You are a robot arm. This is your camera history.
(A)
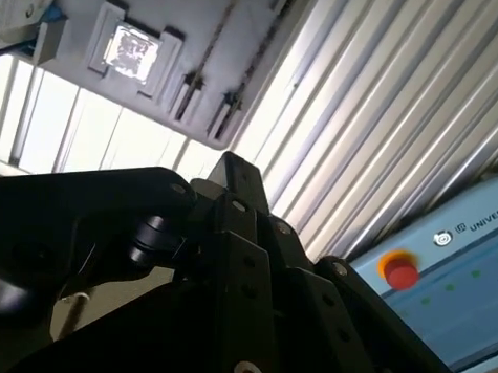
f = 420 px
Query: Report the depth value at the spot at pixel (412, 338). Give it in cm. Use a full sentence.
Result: The distance between the camera and the spot at pixel (412, 338) comes out to 9.8 centimetres.
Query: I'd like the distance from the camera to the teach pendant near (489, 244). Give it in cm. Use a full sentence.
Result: The image puts the teach pendant near (489, 244) at a depth of 40.2 centimetres.
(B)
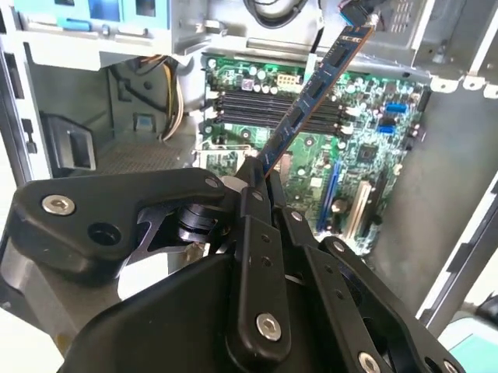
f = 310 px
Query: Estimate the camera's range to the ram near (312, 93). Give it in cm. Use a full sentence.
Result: Relative to the camera, the ram near (312, 93) sits at a depth of 14.6 centimetres.
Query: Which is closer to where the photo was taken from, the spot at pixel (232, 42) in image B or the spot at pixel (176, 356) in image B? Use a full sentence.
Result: Of the spot at pixel (232, 42) in image B and the spot at pixel (176, 356) in image B, the one in front from the camera's view is the spot at pixel (176, 356) in image B.
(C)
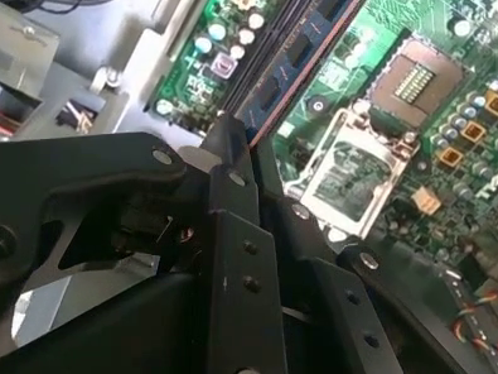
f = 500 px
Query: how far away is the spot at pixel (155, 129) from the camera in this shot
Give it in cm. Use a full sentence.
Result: Seen from the camera, the spot at pixel (155, 129) lies at a depth of 29.0 centimetres.
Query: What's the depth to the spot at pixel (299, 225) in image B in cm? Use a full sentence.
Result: From where the picture was taken, the spot at pixel (299, 225) in image B is about 11.7 centimetres away.
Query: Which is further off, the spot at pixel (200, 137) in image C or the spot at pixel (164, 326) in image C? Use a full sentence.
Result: Between the spot at pixel (164, 326) in image C and the spot at pixel (200, 137) in image C, the one that lies farther from the camera is the spot at pixel (200, 137) in image C.
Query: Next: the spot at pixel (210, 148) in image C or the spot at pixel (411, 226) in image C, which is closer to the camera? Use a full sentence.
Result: Checking the spot at pixel (210, 148) in image C against the spot at pixel (411, 226) in image C, the one with less depth is the spot at pixel (210, 148) in image C.
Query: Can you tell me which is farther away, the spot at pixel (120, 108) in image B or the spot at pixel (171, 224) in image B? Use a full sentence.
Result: Of the spot at pixel (120, 108) in image B and the spot at pixel (171, 224) in image B, the one farther from the camera is the spot at pixel (120, 108) in image B.
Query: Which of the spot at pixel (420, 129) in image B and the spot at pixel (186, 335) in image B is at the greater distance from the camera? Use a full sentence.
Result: For the spot at pixel (420, 129) in image B versus the spot at pixel (186, 335) in image B, the deeper object is the spot at pixel (420, 129) in image B.
